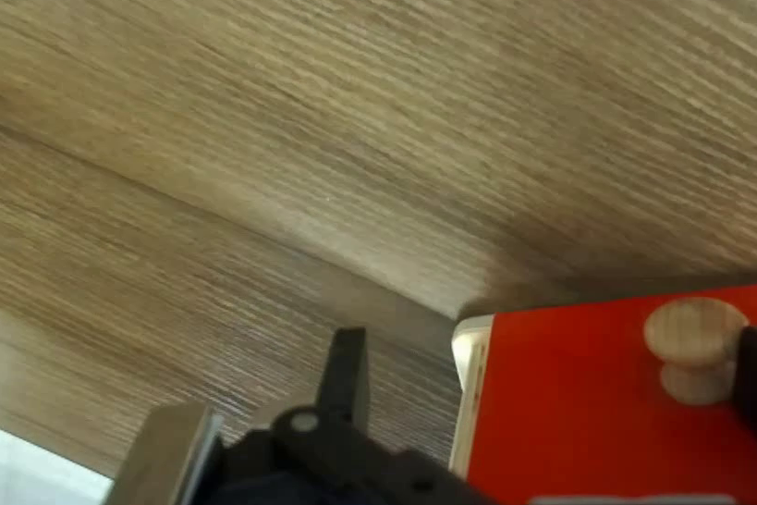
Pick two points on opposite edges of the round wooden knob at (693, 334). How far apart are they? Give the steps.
True size ≈ 2.8 cm
Endpoints: (676, 400), (703, 297)
Size in the image = sqrt((703 - 676)^2 + (400 - 297)^2) = 106 px
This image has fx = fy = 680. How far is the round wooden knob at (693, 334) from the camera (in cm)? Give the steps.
Distance = focal length * true size / size in the image = 680 * 2.8 / 106 = 18.0 cm
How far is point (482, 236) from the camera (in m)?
0.22
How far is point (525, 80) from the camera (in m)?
0.20
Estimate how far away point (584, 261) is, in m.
0.22
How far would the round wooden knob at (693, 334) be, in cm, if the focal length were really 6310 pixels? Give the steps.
Distance = focal length * true size / size in the image = 6310 * 2.8 / 106 = 166.7 cm
